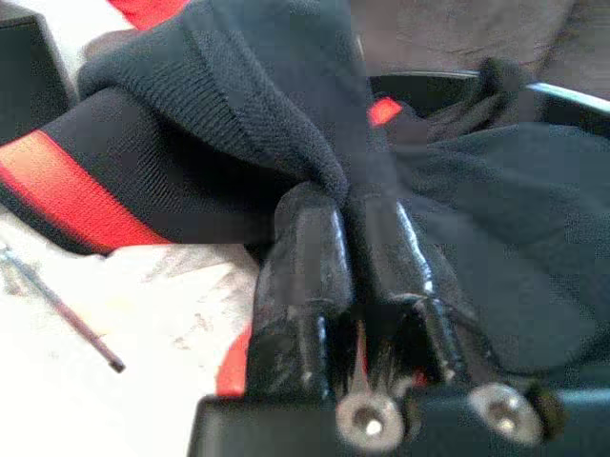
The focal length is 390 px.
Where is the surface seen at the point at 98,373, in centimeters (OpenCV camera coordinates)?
(-41.6, 29.7, 76.5)

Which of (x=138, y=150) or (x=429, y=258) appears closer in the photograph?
(x=429, y=258)

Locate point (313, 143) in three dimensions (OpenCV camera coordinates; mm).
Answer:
(2, -18, 84)

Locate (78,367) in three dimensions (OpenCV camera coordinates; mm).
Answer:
(-464, 288, 779)

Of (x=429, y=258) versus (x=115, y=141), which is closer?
(x=429, y=258)

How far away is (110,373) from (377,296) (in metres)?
0.854

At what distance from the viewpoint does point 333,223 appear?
0.231 feet

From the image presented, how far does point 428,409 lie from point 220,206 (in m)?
0.069

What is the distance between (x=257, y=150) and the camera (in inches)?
3.37

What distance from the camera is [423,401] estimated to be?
6.0 centimetres

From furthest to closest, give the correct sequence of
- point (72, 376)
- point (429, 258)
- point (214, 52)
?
1. point (72, 376)
2. point (214, 52)
3. point (429, 258)

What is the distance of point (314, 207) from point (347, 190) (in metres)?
0.014

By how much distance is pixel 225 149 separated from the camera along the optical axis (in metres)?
0.085

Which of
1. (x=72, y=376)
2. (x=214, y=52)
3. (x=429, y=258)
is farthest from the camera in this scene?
(x=72, y=376)

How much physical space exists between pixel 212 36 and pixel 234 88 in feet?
0.053

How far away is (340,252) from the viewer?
66mm

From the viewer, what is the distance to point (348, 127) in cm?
10.9

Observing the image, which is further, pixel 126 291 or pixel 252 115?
pixel 126 291

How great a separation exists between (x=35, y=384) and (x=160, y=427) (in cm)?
28.9

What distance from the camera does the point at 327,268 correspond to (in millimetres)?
63

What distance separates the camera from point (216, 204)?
0.102m

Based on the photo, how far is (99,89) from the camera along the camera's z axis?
95 millimetres
